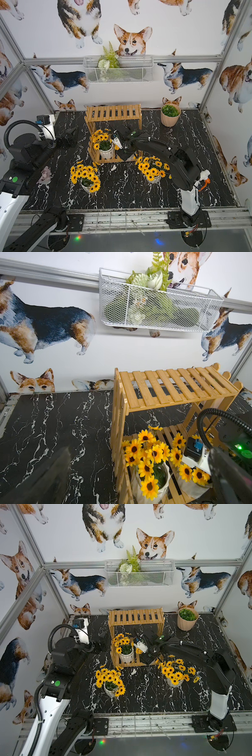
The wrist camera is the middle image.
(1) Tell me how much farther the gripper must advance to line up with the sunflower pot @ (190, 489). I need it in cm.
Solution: About 13.7 centimeters
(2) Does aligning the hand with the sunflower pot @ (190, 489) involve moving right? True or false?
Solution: True
